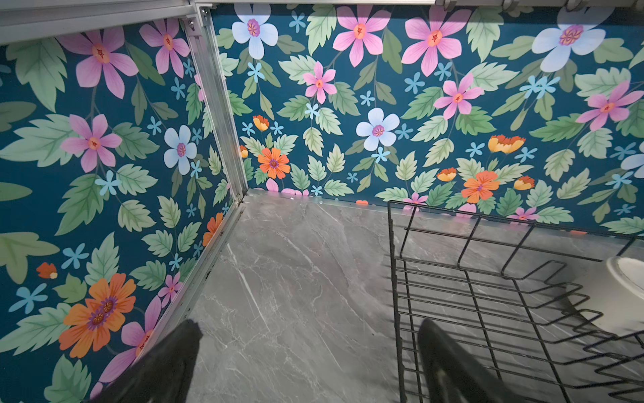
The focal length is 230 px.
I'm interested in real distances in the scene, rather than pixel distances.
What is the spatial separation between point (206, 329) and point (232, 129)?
394 mm

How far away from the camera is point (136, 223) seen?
1.170 feet

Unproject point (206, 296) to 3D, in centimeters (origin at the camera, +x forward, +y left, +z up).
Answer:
(41.3, 19.2, -15.9)

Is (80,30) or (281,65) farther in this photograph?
(281,65)

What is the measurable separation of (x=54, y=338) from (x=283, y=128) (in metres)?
0.466

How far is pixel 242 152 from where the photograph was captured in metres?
0.575

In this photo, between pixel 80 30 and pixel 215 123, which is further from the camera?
pixel 215 123

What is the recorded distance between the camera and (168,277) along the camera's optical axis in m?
0.429

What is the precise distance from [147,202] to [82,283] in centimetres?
13.1

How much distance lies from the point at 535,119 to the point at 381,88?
0.939 feet

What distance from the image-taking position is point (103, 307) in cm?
32.1

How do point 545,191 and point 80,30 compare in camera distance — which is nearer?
point 80,30

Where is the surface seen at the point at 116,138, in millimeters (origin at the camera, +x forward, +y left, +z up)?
(314, 272, 85)

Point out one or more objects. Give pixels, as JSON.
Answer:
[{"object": "black wire dish rack", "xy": [396, 279]}]

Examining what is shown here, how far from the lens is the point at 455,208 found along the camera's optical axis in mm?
555

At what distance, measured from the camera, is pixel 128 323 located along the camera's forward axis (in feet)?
1.177

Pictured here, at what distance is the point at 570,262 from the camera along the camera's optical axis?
466 millimetres

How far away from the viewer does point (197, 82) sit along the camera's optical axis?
0.449 m
